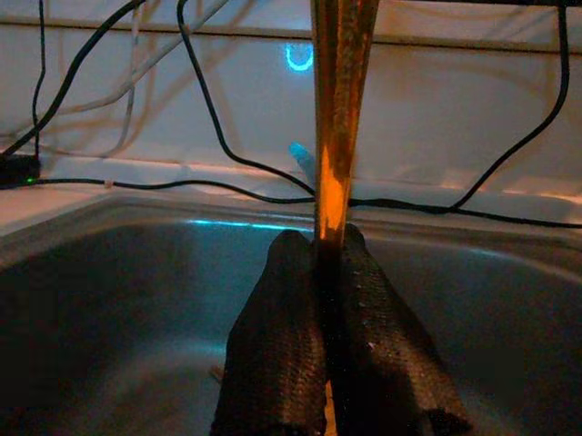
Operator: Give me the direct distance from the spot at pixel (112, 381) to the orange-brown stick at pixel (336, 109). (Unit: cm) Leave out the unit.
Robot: 39.7
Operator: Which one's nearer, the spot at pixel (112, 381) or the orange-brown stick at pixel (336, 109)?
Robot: orange-brown stick at pixel (336, 109)
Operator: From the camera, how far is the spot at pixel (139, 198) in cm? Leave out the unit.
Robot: 43.1
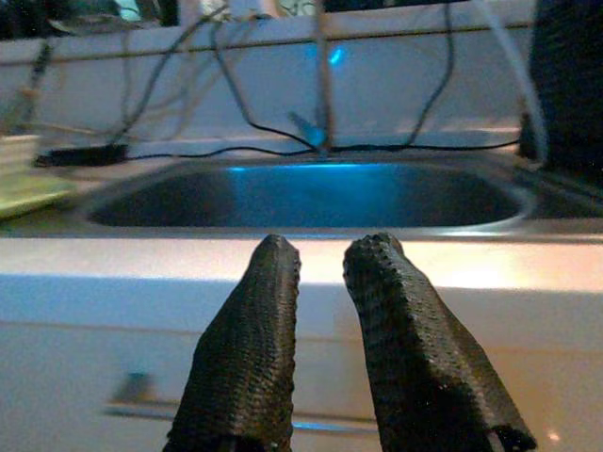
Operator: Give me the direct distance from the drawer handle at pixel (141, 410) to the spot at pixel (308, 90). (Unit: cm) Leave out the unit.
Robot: 56.4
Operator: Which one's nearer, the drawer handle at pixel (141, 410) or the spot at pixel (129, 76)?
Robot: drawer handle at pixel (141, 410)
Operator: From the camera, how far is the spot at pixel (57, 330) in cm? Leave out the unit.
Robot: 24.7
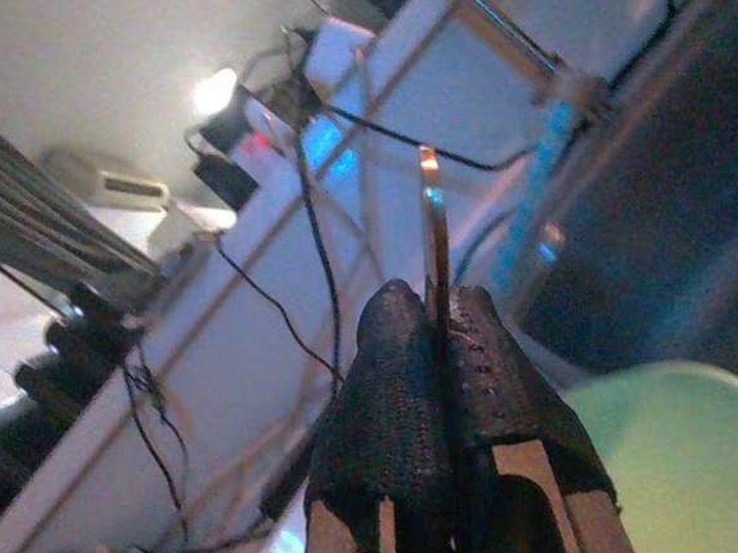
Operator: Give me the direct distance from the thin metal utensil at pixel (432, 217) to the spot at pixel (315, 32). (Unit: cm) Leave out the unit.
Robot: 50.1
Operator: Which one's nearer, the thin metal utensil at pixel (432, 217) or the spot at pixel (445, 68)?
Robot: thin metal utensil at pixel (432, 217)
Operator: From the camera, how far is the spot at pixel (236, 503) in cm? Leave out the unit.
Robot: 59.7
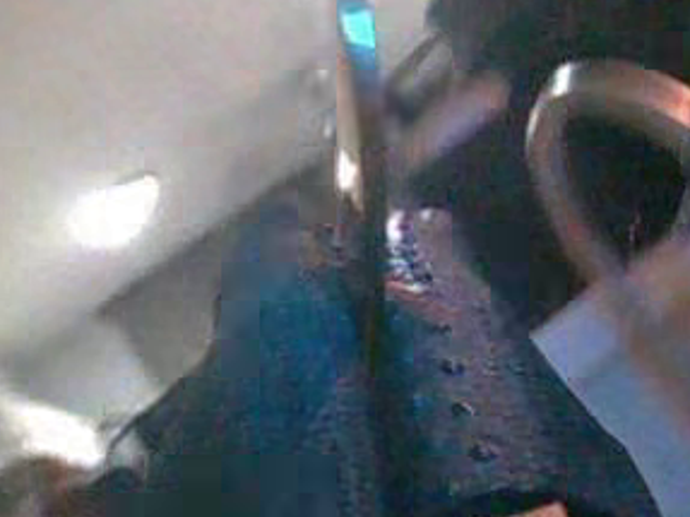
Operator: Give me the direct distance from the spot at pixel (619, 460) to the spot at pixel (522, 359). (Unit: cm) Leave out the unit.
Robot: 1.0
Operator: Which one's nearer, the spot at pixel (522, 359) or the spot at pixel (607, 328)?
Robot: spot at pixel (522, 359)
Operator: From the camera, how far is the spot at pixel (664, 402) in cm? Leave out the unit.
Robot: 58.4
